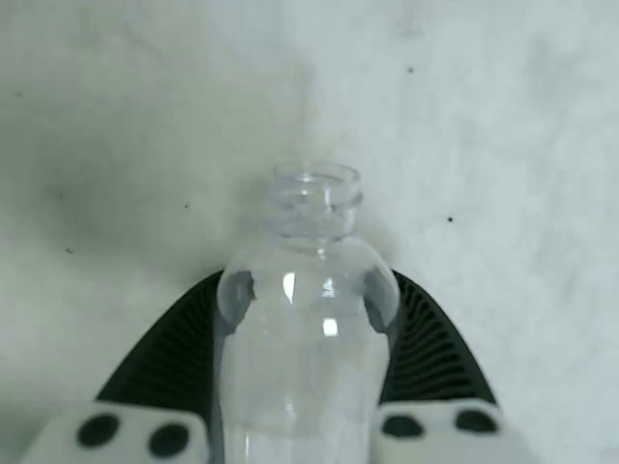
Query: Is the distance from the camera to the point at x=528, y=300 smaller than the distance from the camera to the white desk @ x=503, y=117? True or false?
Result: false
Query: Report the point-to-point distance between the point at x=46, y=121 and the white desk @ x=503, y=117. Use a full sentence.
Result: As the crow flies, the point at x=46, y=121 to the white desk @ x=503, y=117 is 115 millimetres.
Query: camera to the point at x=206, y=360 distance pls
Use a full sentence.
Result: Relative to the camera, the point at x=206, y=360 sits at a depth of 97 millimetres.
Query: Say the depth of the point at x=396, y=151. Use a full sentence.
Result: Measured from the camera, the point at x=396, y=151 is 113 millimetres away.
Query: Can you estimate how far the point at x=372, y=72 is from the point at x=396, y=151? Use a full sentence.
Result: The point at x=396, y=151 and the point at x=372, y=72 sit about 20 millimetres from each other.
Query: Please determine how far apart the point at x=206, y=360 and the point at x=295, y=26 are. Use a full sentence.
Result: Going straight from the point at x=206, y=360 to the point at x=295, y=26 covers 79 millimetres.
Query: What's the depth of the point at x=46, y=121 in this frame? Use a full sentence.
Result: The point at x=46, y=121 has a depth from the camera of 112 millimetres.
Query: Need depth of the point at x=324, y=141 from the camera. Use a full sentence.
Result: In camera coordinates, the point at x=324, y=141 has a depth of 113 millimetres.
